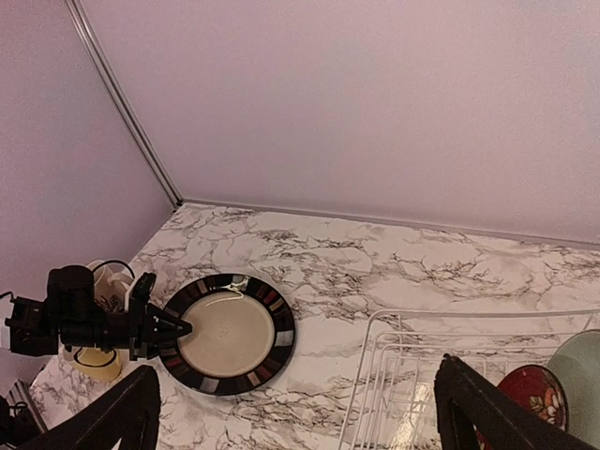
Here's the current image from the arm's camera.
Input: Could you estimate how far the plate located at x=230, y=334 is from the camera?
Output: 0.509 m
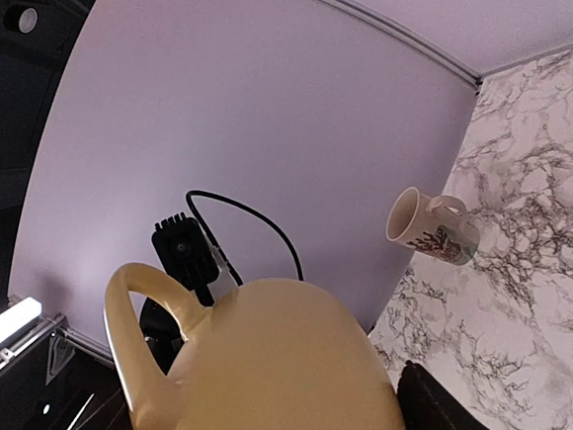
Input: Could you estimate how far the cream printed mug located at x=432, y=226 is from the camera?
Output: 0.476 m
